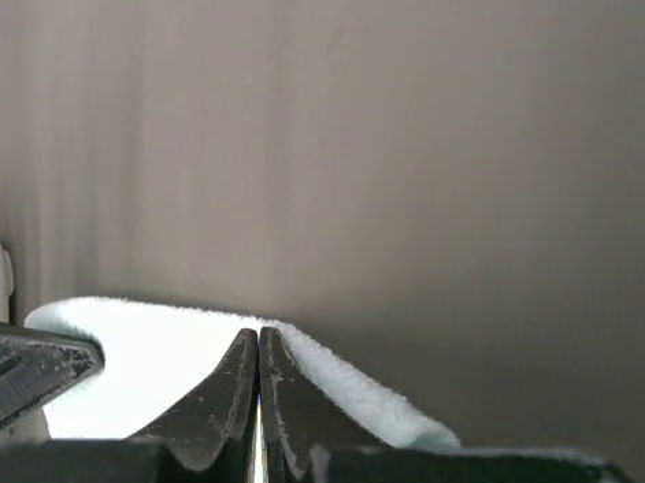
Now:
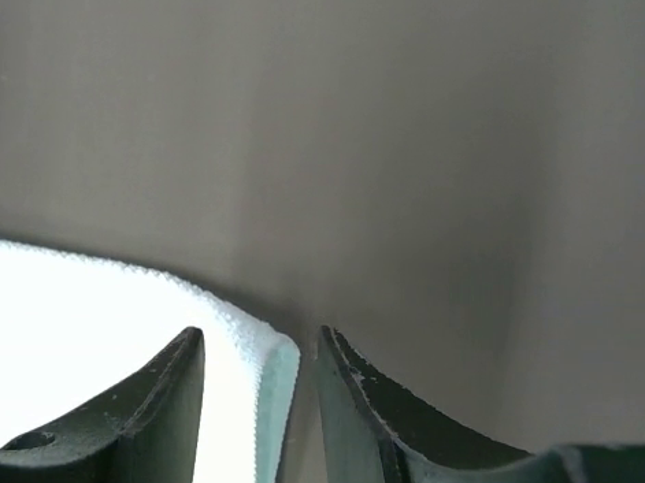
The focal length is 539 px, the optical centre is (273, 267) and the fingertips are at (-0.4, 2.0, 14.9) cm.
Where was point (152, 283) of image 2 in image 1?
[246, 323]
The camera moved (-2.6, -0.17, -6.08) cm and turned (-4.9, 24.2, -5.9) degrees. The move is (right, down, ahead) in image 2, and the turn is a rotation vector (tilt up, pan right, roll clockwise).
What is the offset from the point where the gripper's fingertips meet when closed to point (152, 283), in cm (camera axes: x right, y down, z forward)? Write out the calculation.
Same point in image 1: (246, 323)
Lens distortion: small
Corrected for the turn = (246, 323) rotated by (4.9, -24.2, 5.9) degrees = (-5, 264)
Disparity in x = -5 - 152 = -157 px
Pixels from centre = -5 - 273 = -278 px
Depth = (focal length · move right - pixels from centre · move ahead) / disparity = (539 · (-2.6) - (-278) · (-6.08)) / (-157) = (-1401.4 - 1690.24) / (-157) = -3091.64 / (-157) = 19.7 cm
Right of the camera = (x - centre x) · depth / focal length = (152 - 273) · 19.7 / 539 = -4.4 cm
Down from the camera = (y - centre y) · depth / focal length = (283 - 267) · 19.7 / 539 = 0.6 cm
Offset = (right, down, depth) - fingertips = (-4.4, 0.6, 19.7) - (-0.4, 2.0, 14.9) = (-4.0, -1.4, 4.8) cm
Between the fingers? no
